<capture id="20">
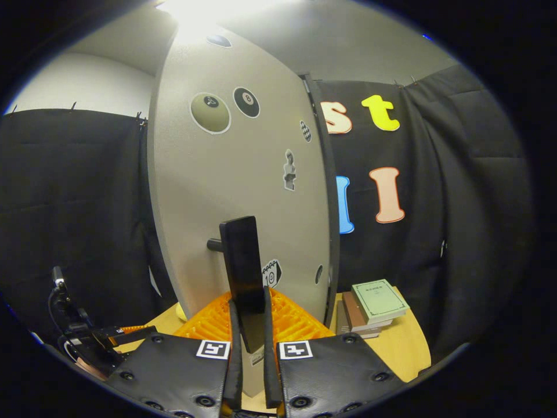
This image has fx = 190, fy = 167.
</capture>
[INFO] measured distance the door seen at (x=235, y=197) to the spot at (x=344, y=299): 776mm
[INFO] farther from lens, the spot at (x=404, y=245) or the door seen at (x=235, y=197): The spot at (x=404, y=245)
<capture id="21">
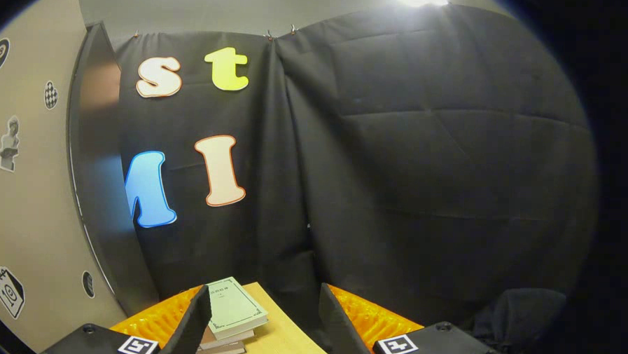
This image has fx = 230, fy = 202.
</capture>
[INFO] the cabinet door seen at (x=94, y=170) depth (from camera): 259mm
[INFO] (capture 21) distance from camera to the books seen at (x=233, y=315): 478mm
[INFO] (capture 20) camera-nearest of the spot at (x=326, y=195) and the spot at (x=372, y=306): The spot at (x=326, y=195)
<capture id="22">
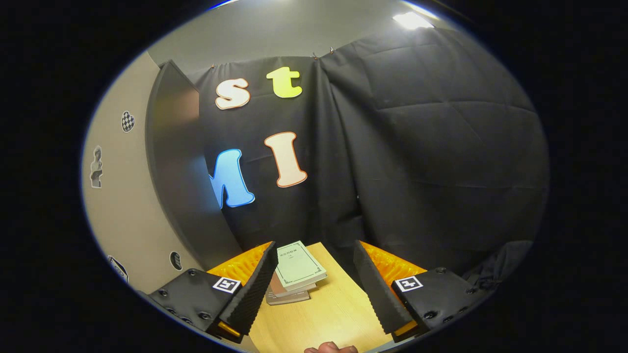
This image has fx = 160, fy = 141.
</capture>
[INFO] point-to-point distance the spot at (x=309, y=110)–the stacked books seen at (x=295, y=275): 901mm
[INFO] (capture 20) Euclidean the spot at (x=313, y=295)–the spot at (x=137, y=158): 1367mm
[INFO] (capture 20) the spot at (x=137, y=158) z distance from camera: 975mm
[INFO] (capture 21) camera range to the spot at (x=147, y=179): 618mm
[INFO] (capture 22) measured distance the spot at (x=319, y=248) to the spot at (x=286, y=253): 226mm
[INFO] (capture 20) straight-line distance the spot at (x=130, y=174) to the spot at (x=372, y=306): 1600mm
